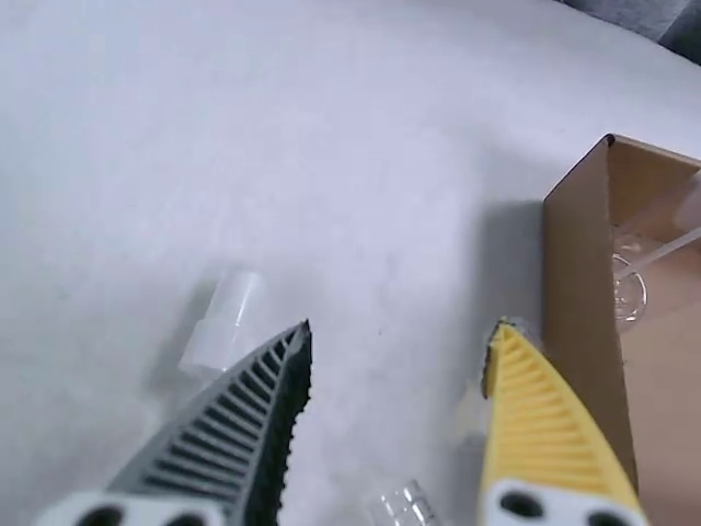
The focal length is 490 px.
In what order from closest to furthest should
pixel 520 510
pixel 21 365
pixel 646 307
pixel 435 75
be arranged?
pixel 520 510 → pixel 21 365 → pixel 646 307 → pixel 435 75

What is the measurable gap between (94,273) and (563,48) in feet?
1.036

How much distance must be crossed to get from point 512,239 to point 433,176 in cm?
5.0

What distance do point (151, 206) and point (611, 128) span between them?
0.260 meters

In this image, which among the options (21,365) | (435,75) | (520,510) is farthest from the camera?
(435,75)

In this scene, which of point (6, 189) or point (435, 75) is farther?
point (435, 75)

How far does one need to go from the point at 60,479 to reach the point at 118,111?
6.25 inches

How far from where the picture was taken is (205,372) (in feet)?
0.574

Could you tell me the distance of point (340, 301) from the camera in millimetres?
205

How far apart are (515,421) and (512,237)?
15.8 cm

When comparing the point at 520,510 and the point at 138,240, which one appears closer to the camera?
the point at 520,510

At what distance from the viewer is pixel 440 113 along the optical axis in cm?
27.6

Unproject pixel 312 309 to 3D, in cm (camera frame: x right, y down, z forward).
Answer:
(-1.6, 1.8, 20.0)

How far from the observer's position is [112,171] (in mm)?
214

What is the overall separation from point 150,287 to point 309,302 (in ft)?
0.203

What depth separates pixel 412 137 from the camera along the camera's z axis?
262 mm

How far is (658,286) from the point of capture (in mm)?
236

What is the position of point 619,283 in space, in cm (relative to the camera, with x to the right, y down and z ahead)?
(12.6, 0.8, 23.3)

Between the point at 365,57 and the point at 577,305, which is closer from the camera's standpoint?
the point at 577,305

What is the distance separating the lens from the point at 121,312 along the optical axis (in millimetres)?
186

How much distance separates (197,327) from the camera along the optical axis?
7.11 inches

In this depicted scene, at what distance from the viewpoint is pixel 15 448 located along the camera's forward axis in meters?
0.159

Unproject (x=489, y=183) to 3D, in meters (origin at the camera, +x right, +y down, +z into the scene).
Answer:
(0.071, -0.042, 0.255)
